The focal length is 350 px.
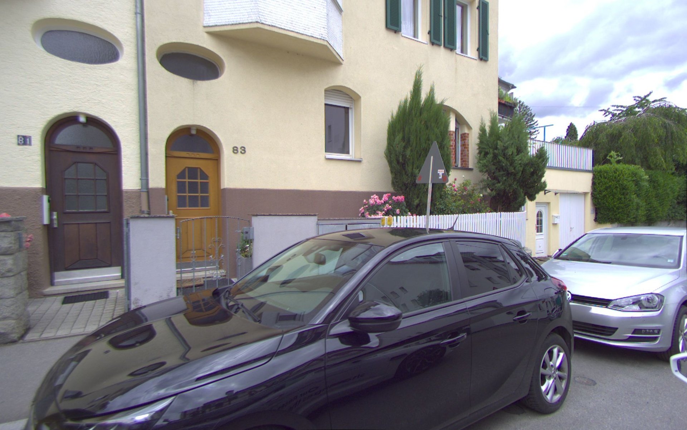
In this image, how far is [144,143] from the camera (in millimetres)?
6158

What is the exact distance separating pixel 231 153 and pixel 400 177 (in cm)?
363

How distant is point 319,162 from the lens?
7.88 metres

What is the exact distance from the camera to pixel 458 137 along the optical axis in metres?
10.6

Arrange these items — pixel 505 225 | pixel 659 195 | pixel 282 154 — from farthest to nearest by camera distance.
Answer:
pixel 659 195 → pixel 505 225 → pixel 282 154

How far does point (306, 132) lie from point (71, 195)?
14.4 ft

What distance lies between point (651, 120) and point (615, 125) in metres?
1.26

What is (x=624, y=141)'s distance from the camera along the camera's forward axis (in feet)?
51.2

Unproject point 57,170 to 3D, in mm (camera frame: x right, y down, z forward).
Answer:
(-4705, -746, 5742)

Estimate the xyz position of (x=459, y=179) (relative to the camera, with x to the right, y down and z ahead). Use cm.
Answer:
(333, -107, 1031)

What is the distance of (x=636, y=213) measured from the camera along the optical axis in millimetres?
14941

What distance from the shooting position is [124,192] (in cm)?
599

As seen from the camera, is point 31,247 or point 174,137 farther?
point 174,137

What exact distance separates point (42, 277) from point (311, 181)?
4.90m

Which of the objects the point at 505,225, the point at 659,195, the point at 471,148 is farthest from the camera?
the point at 659,195

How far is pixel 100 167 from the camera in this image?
6.11m

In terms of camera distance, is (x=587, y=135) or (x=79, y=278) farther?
(x=587, y=135)

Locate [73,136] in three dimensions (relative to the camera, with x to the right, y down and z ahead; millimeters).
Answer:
(-4548, -1297, 5867)

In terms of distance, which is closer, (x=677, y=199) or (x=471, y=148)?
(x=471, y=148)

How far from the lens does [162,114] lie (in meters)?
6.23

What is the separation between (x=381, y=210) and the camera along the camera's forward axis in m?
7.61

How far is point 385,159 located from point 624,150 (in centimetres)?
1388

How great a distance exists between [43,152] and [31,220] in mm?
1075
